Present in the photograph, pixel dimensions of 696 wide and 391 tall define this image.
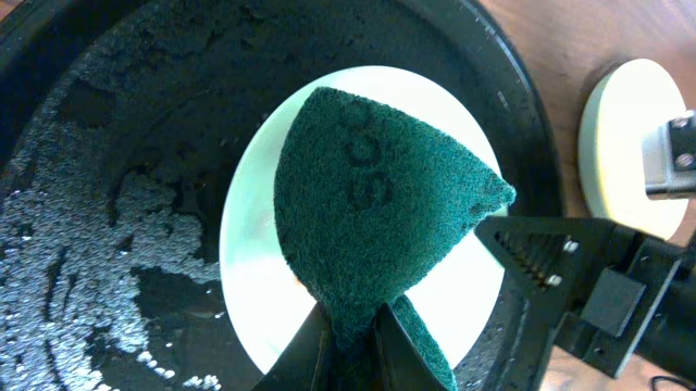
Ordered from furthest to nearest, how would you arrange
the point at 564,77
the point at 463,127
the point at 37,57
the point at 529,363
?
1. the point at 564,77
2. the point at 529,363
3. the point at 463,127
4. the point at 37,57

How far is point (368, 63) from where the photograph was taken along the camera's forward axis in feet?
0.690

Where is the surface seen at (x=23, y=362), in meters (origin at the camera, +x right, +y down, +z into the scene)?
(-0.124, 0.063, 0.133)

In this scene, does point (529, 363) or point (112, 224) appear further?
point (529, 363)

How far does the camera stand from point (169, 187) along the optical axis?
157mm

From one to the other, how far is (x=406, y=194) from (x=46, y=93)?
0.469ft

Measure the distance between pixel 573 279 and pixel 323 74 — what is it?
174 mm

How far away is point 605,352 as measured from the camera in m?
0.156

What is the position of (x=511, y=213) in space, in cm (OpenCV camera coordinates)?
(12.6, 1.3, 27.7)

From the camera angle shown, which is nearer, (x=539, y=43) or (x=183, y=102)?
(x=183, y=102)

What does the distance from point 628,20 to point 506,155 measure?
0.264 m

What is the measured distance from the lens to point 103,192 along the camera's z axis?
145 mm

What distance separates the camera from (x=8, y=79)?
0.123 meters

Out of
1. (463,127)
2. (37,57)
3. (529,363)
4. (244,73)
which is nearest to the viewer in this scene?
(37,57)

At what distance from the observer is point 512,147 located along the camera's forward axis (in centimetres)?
27.5

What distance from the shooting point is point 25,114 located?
0.425 feet

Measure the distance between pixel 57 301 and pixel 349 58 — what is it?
0.180 metres

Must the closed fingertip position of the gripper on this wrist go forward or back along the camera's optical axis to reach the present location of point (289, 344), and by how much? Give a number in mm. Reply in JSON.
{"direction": "back", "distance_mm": 26}

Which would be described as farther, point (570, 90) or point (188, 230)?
point (570, 90)

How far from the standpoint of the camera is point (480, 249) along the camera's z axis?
0.252m

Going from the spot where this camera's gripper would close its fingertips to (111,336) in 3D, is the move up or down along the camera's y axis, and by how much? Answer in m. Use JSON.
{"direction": "down", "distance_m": 0.025}

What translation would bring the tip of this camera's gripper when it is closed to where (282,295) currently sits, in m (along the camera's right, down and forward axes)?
(-0.034, 0.016, 0.082)

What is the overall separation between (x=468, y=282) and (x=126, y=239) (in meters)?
0.208

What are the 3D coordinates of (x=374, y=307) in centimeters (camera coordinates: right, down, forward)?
(0.5, 2.6, 8.2)

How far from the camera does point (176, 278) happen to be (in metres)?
0.160

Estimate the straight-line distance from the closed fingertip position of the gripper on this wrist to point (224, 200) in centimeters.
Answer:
10.1
